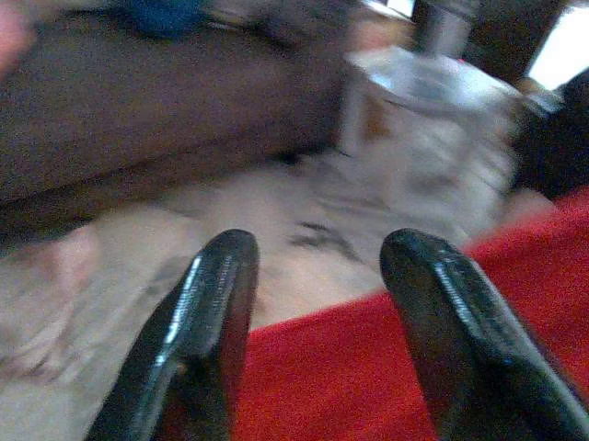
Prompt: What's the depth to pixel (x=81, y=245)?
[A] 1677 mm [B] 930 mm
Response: B

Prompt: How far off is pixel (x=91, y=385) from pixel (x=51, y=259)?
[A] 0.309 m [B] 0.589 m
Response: A

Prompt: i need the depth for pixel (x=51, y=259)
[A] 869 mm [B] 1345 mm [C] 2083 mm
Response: A

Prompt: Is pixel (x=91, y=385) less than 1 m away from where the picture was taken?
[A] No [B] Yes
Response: B

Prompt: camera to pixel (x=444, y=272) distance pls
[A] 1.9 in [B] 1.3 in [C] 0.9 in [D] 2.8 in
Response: D

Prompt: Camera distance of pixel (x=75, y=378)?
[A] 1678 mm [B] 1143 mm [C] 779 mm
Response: C

